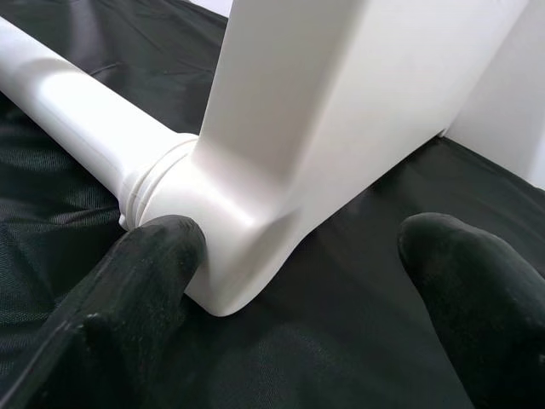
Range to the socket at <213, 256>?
Around 10.8cm.
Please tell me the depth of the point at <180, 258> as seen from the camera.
Around 8.4cm.
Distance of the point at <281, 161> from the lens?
Around 9.8cm.
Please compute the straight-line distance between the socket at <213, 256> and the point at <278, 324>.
Around 5.7cm.
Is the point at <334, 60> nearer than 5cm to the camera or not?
Nope.
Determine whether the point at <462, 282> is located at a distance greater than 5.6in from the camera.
Nope.
